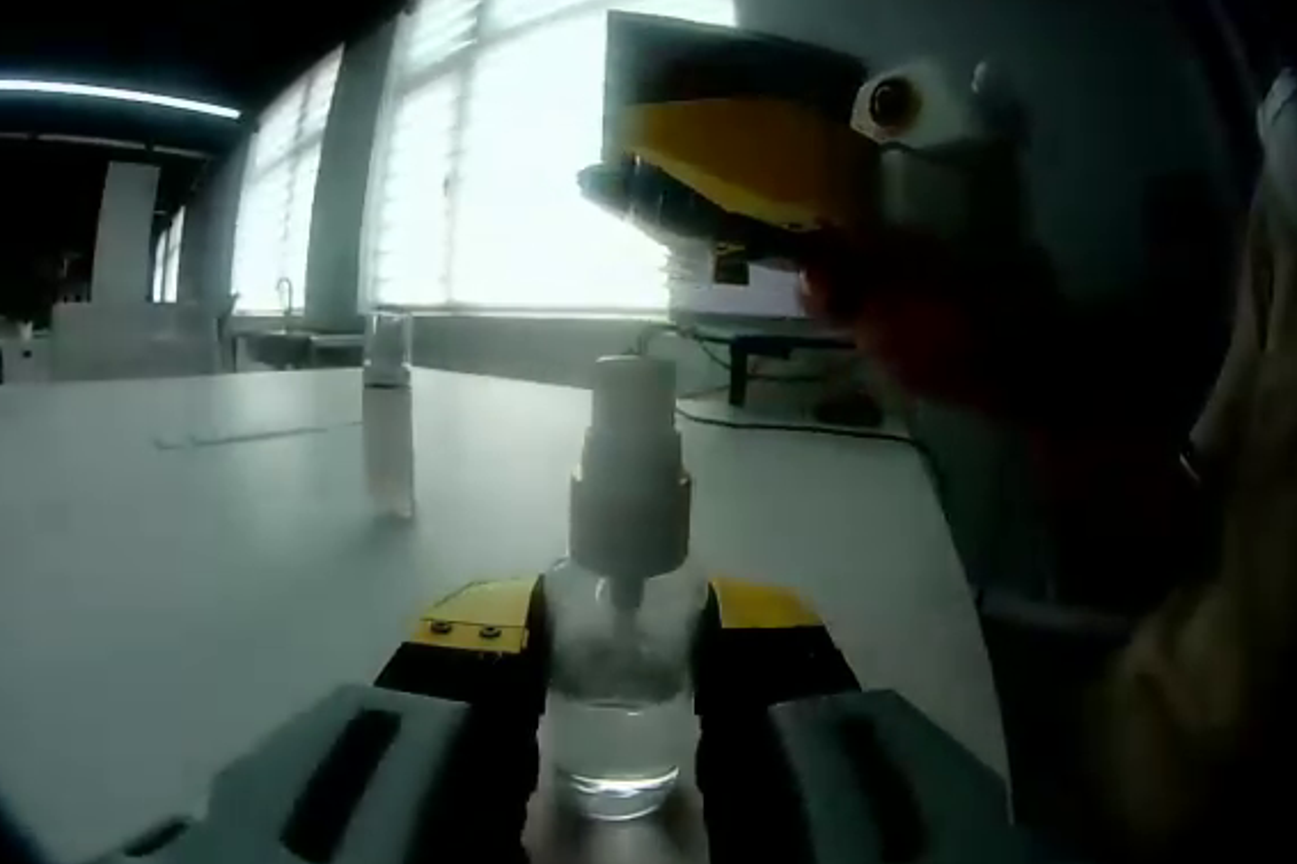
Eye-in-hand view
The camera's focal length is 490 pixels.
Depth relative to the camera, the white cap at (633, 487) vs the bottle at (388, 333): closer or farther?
Closer.
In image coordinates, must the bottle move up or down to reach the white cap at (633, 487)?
Down.
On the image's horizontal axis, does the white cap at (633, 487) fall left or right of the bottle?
Right.
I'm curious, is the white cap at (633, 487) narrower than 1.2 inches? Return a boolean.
True
